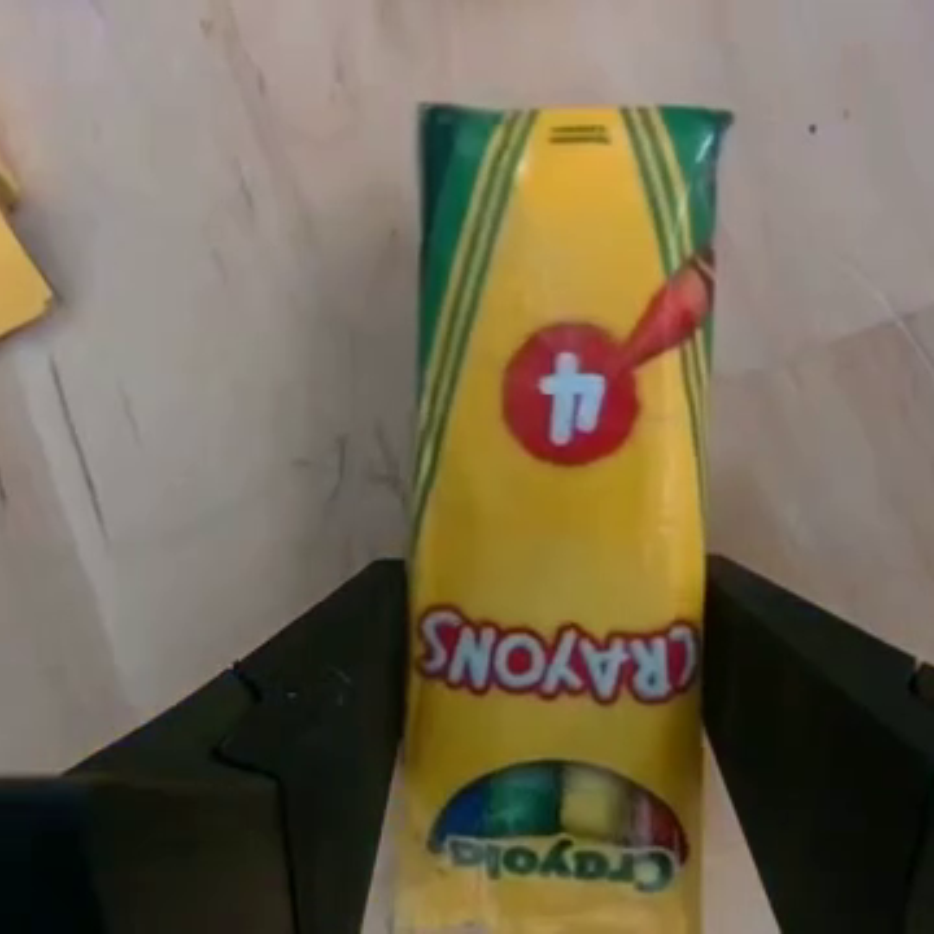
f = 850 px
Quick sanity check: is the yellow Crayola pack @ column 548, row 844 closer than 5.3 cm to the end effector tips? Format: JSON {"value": true}
